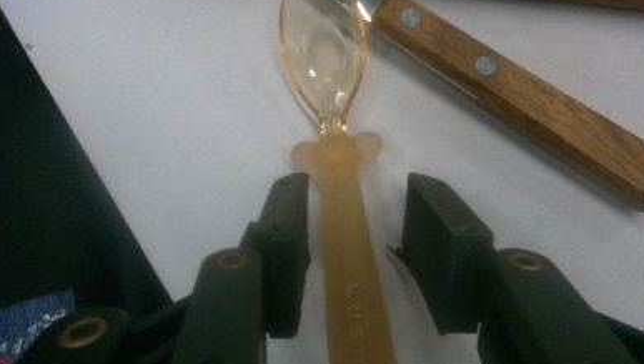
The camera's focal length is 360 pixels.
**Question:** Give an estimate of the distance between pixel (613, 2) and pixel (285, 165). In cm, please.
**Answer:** 11.7 centimetres

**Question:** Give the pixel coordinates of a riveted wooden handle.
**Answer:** (523, 93)

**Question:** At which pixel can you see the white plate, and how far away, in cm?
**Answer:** I don't see any white plate in this image.

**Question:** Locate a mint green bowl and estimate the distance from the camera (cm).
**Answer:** No mint green bowl in view, so I can't say.

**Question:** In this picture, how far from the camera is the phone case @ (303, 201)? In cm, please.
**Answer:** No phone case in view, so I can't say.

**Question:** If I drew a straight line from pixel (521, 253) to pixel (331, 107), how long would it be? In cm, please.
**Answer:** About 6.8 centimetres, straight-line.

